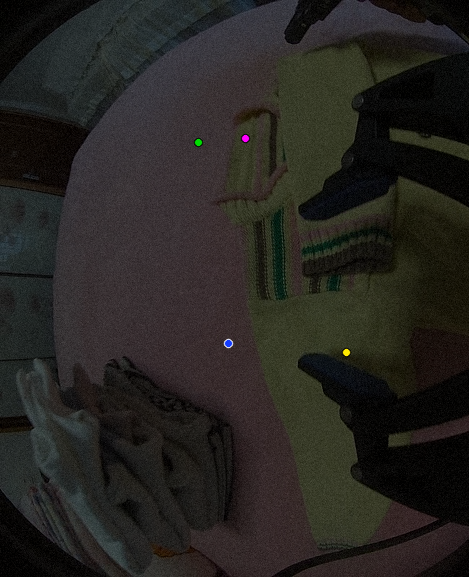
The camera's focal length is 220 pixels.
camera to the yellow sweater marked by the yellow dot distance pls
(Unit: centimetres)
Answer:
Approx. 13.5 cm
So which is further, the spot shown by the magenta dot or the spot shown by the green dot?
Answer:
The spot shown by the green dot
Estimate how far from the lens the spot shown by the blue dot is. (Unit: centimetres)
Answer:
Approx. 21.1 cm
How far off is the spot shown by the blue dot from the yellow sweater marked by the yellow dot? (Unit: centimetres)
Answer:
Approx. 11.4 cm
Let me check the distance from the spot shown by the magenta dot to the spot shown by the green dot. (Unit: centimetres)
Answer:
Approx. 8.4 cm
